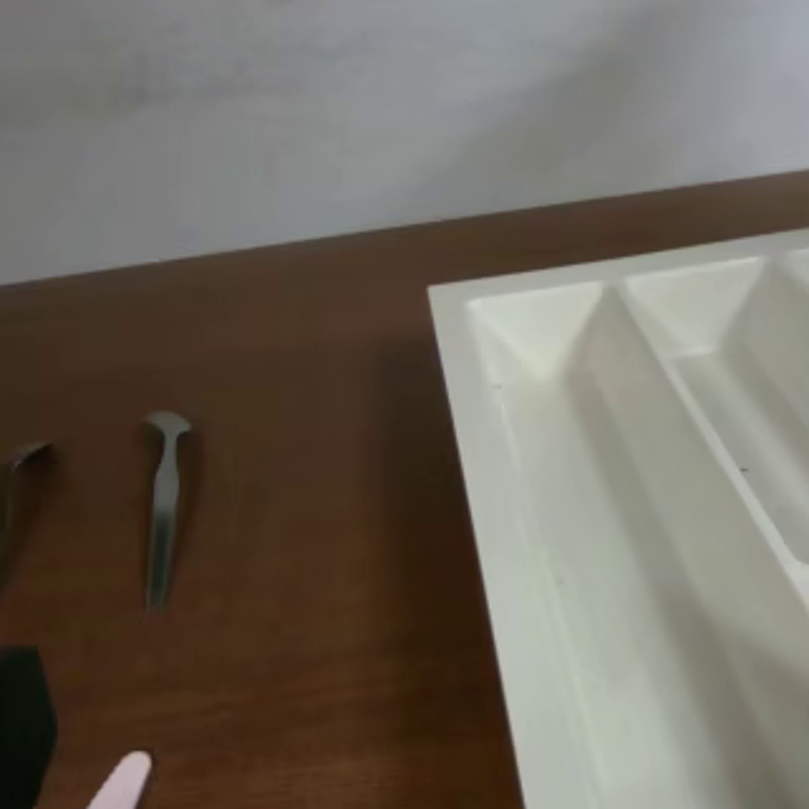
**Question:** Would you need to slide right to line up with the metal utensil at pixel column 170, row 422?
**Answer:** No.

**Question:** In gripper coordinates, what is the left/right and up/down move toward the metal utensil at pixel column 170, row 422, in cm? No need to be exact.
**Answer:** Move 14 cm to the left and 13 cm down.

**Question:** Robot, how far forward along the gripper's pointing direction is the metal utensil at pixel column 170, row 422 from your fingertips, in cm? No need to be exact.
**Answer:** 31 cm along the approach axis.

